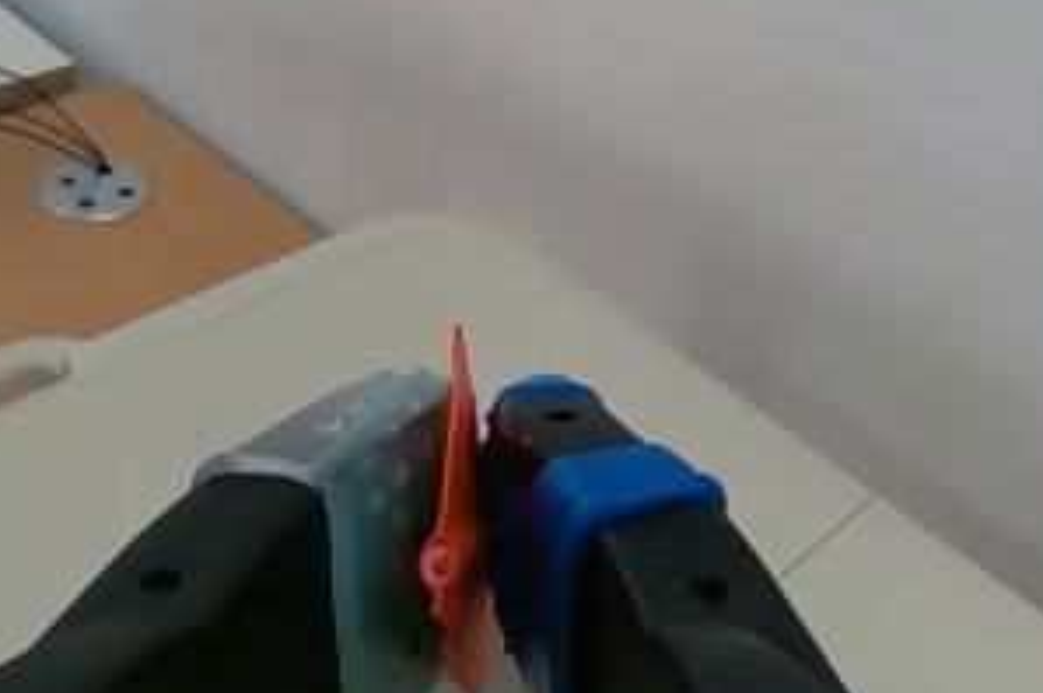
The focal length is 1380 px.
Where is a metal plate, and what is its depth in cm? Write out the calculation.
Location: (78, 194)
Opposite edges: (43, 192), (148, 192)
Apparent size = 148 − 43 = 105 px
Actual size ≈ 7.3 cm
Distance = focal length × actual size ÷ apparent size = 1380 × 7.3 ÷ 105 = 95.9 cm
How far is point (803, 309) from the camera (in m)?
0.76
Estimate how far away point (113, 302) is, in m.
0.91
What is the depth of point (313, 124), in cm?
96.4
